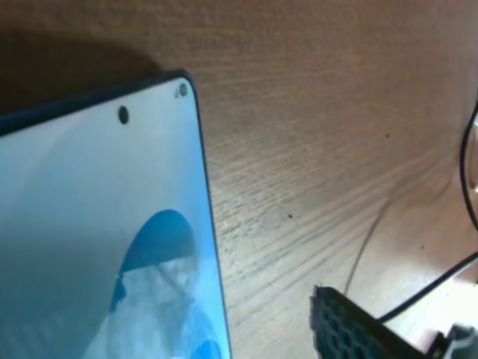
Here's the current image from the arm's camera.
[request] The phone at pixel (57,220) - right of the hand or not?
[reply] no
